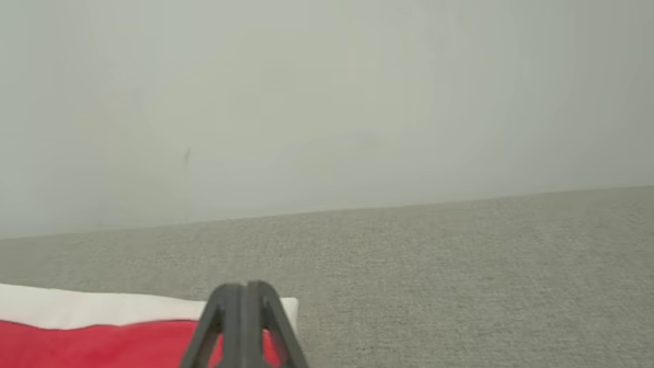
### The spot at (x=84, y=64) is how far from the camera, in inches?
20.2 inches.

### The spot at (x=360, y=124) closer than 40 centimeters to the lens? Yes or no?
No.

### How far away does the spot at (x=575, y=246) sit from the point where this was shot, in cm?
32.3 centimeters.

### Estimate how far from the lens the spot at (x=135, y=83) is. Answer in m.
0.520 meters.

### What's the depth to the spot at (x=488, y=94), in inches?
20.4 inches.

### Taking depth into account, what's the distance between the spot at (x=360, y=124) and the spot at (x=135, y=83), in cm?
21.8 centimeters.

